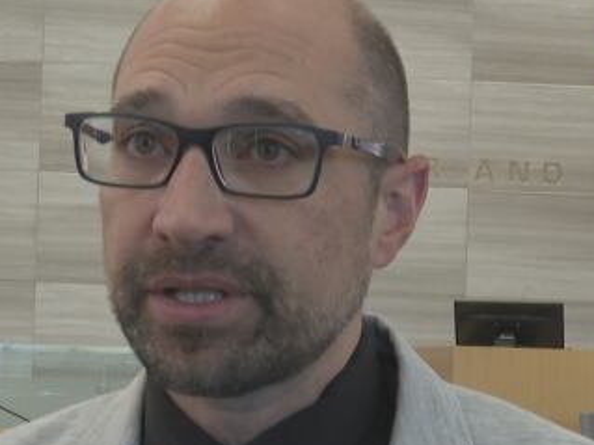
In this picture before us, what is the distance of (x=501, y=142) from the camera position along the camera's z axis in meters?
11.2

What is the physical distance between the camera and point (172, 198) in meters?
1.23

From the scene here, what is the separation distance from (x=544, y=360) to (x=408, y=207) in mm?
6211

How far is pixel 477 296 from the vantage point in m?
11.1

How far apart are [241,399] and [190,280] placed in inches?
4.4

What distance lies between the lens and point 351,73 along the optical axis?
130 centimetres

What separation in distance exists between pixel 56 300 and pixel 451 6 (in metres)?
3.10

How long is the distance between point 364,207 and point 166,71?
18 centimetres

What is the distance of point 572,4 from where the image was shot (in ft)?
37.1

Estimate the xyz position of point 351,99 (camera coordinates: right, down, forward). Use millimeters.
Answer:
(39, -90, 1297)

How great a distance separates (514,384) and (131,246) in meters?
6.26

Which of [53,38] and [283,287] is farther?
[53,38]

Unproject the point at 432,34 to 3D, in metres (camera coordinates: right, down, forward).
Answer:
(0.85, -1.18, 11.16)

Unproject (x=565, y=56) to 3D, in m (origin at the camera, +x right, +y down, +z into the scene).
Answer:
(1.69, -1.05, 11.30)

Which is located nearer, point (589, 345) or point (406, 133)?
point (406, 133)

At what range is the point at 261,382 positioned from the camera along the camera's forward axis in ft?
4.12

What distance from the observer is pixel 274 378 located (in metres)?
1.26

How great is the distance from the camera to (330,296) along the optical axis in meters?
1.28

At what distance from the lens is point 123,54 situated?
1.34 metres

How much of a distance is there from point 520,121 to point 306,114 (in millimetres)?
10041

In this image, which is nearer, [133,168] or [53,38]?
[133,168]
